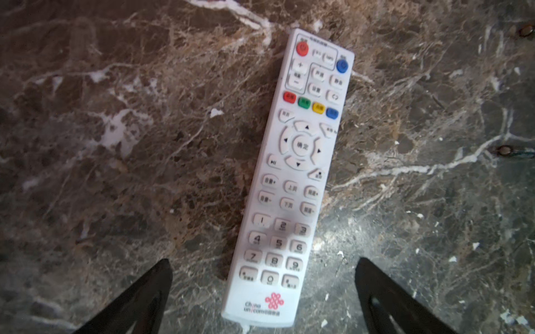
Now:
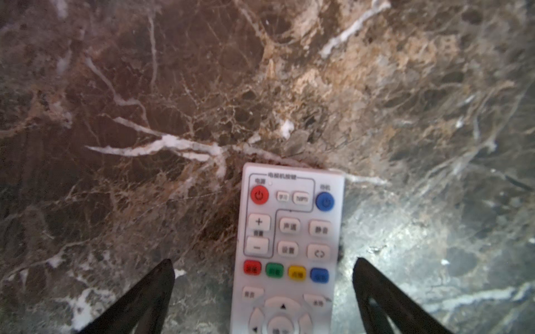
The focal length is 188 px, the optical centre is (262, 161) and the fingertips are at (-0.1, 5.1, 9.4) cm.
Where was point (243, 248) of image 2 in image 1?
[285, 82]
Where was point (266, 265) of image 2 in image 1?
[299, 98]
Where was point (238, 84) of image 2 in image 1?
out of view
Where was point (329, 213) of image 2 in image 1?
[343, 74]
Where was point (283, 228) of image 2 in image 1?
[314, 74]
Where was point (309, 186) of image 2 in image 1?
[334, 53]
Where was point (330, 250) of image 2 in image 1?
[341, 98]
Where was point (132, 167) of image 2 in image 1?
[195, 14]
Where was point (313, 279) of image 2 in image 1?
[327, 115]
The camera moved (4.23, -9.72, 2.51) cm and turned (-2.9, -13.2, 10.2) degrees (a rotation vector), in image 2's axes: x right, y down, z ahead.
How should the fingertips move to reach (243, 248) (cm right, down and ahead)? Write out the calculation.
In image 1: (285, 82)
Lens distortion: small
Corrected for the turn = (285, 82) rotated by (2.9, 13.2, -10.2) degrees = (315, 59)
Shift in y = 59 − 248 = -189 px
Pixels from centre = 59 − 161 = -102 px
Depth = (focal length × move down − pixels from centre × move ahead) ÷ shift = (188 × (-9.72) − (-102) × 2.51) ÷ (-189) = (-1827.36 − (-256.02)) ÷ (-189) = -1571.34 ÷ (-189) = 8.3 cm
Right of the camera ≈ -0.8 cm
Down from the camera ≈ 3.6 cm
From the fingertips = (right, down, depth) − fingertips = (-0.8, 3.6, 8.3) − (-0.1, 5.1, 9.4) = (-0.7, -1.5, -1.1) cm
If I closed now, would that point be between the fingertips? no
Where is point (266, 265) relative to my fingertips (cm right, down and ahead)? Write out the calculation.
In image 1: (299, 98)
Lens distortion: small
Corrected for the turn = (299, 98) rotated by (2.9, 13.2, -10.2) degrees = (334, 72)
Shift in y = 72 − 265 = -193 px
Pixels from centre = 72 − 161 = -89 px
Depth = (focal length × move down − pixels from centre × move ahead) ÷ shift = (188 × (-9.72) − (-89) × 2.51) ÷ (-193) = (-1827.36 − (-223.39)) ÷ (-193) = -1603.97 ÷ (-193) = 8.3 cm
Right of the camera ≈ 0.2 cm
Down from the camera ≈ 4.4 cm
From the fingertips = (right, down, depth) − fingertips = (0.2, 4.4, 8.3) − (-0.1, 5.1, 9.4) = (0.3, -0.7, -1.1) cm
If I closed now, would that point be between the fingertips? maybe
